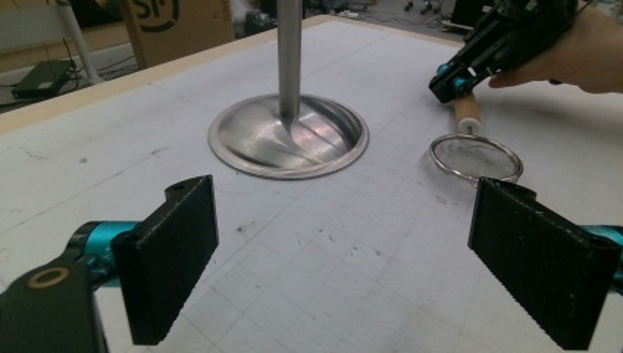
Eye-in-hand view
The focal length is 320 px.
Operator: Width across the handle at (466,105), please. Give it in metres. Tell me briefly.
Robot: About 0.024 m across.
